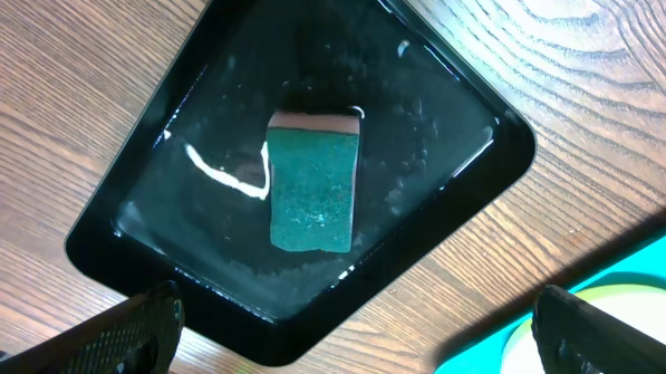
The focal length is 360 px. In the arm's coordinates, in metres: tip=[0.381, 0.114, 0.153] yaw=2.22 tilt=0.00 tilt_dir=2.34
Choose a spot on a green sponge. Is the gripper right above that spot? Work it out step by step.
Green sponge: pixel (314, 140)
Where the gripper would land: (356, 132)
Gap right in the picture ~ -0.025 m
Gap up in the picture ~ -0.003 m
Picture right, in the arm's axes = (cos(yaw), sin(yaw)) = (cos(2.22), sin(2.22)) = (-0.605, 0.797)
Picture up, in the arm's axes = (-sin(yaw), cos(yaw)) = (-0.797, -0.605)
Move = gap right * picture right + gap up * picture up = -0.025 * (-0.605, 0.797) + (-0.003) * (-0.797, -0.605) = (0.018, -0.018) m
New position = tip + move = (0.381, 0.114) + (0.018, -0.018) = (0.399, 0.096) m
Length of the move = sqrt(0.018**2 + (-0.018)**2) = 0.025 m
Lined up (within 0.02 m)? 0.025 >= 0.02, so no
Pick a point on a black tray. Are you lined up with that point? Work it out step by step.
Black tray: pixel (310, 40)
Where the gripper would land: (356, 132)
Gap right in the picture ~ -0.027 m
Gap up in the picture ~ 0.048 m
Picture right, in the arm's axes = (cos(yaw), sin(yaw)) = (cos(2.22), sin(2.22)) = (-0.605, 0.797)
Picture up, in the arm's axes = (-sin(yaw), cos(yaw)) = (-0.797, -0.605)
Move = gap right * picture right + gap up * picture up = -0.027 * (-0.605, 0.797) + 0.048 * (-0.797, -0.605) = (-0.022, -0.051) m
New position = tip + move = (0.381, 0.114) + (-0.022, -0.051) = (0.359, 0.063) m
Length of the move = sqrt((-0.022)**2 + (-0.051)**2) = 0.056 m
Lined up (within 0.02 m)? 0.056 >= 0.02, so no
